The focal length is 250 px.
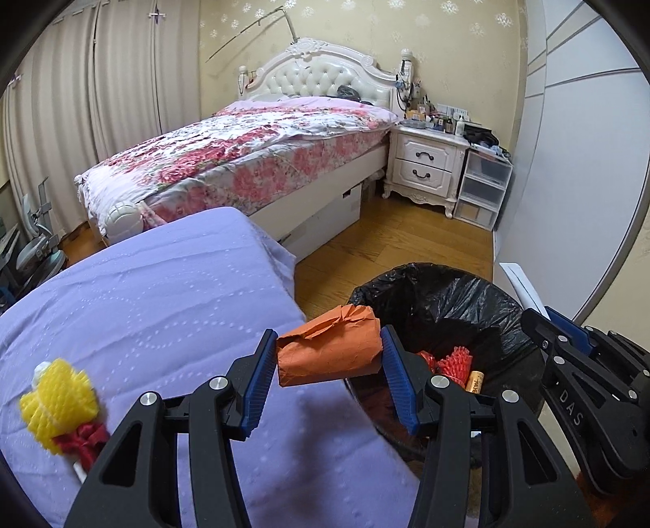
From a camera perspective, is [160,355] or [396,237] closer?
[160,355]

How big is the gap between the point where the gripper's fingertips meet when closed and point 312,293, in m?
0.94

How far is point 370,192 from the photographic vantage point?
5.523ft

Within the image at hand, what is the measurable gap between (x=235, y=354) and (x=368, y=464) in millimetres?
110

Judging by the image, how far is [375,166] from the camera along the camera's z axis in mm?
1489

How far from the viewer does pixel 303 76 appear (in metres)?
1.74

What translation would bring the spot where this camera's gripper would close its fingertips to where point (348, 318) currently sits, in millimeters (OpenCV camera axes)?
(10, -13, -14)

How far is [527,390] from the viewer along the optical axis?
0.679 feet

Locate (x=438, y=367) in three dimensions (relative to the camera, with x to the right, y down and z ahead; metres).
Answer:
(0.149, 0.128, 0.299)

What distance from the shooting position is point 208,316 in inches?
7.08

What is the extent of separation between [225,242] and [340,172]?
1017 mm

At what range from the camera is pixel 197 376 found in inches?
5.54

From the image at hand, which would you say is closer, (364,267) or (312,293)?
(312,293)

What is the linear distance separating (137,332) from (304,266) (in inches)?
40.95

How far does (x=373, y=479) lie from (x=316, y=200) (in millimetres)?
1064

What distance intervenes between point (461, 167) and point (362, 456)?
168.5cm

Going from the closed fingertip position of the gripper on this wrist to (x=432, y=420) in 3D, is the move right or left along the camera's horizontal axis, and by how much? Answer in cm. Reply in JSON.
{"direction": "right", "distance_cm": 3.0}

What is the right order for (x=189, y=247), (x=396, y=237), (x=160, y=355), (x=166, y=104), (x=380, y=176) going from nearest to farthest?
1. (x=160, y=355)
2. (x=189, y=247)
3. (x=396, y=237)
4. (x=380, y=176)
5. (x=166, y=104)

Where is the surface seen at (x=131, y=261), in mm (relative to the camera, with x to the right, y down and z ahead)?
(-241, -14, 235)

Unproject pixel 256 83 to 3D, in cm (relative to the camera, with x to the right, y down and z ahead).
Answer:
(-76.4, -202.7, 201.1)

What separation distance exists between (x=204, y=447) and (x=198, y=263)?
218 millimetres

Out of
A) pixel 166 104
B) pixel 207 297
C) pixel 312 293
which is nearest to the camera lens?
pixel 207 297

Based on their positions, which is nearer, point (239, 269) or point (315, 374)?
point (315, 374)

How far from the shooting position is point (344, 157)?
1110mm

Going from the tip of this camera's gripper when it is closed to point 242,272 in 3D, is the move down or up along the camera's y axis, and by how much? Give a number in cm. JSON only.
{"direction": "up", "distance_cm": 3.5}

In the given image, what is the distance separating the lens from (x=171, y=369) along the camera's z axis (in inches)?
5.62

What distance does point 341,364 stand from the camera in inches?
4.01
